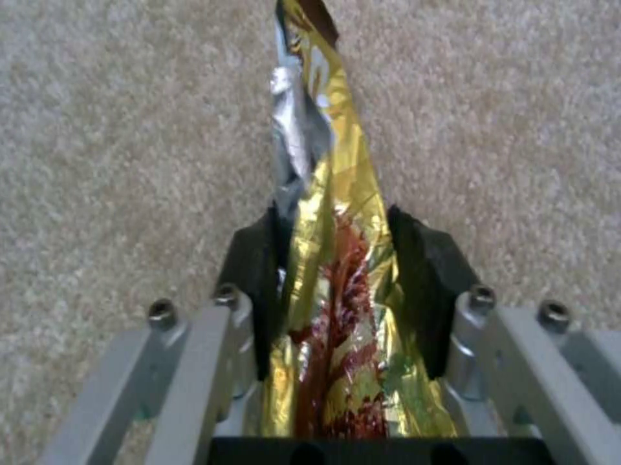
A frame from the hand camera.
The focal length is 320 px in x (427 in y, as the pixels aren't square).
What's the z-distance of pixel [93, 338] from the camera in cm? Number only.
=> 11
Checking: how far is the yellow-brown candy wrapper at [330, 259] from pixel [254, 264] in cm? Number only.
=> 3
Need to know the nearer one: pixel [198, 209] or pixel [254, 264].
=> pixel [254, 264]
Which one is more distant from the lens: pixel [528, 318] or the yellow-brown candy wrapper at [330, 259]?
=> yellow-brown candy wrapper at [330, 259]
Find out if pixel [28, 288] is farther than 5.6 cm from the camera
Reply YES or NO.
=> YES.
